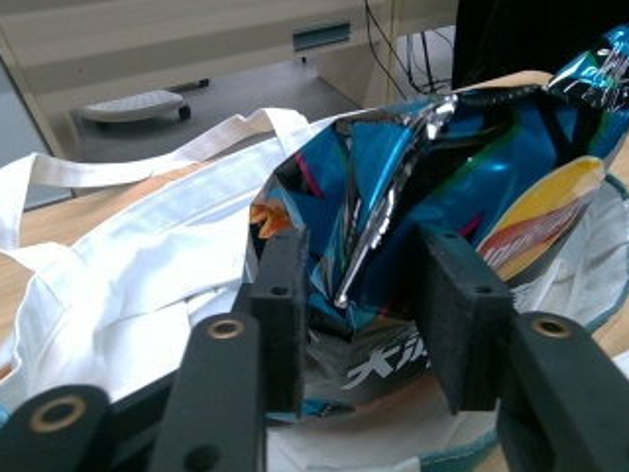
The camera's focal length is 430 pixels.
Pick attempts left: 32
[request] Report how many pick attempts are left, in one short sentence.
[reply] There are 32 pick attempts left.
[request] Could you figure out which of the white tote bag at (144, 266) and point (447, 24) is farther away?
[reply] point (447, 24)
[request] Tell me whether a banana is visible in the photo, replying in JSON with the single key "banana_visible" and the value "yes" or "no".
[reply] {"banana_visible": "no"}
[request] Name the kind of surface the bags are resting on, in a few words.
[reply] A light wooden tabletop
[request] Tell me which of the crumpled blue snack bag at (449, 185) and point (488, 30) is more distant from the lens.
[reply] point (488, 30)
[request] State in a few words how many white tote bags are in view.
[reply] One tote bag
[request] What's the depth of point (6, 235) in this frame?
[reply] 9.6 inches
